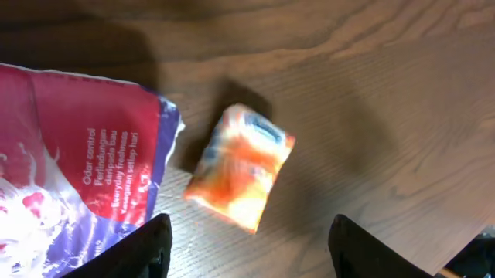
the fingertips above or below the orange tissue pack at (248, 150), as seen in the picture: below
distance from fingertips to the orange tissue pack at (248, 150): 3 inches
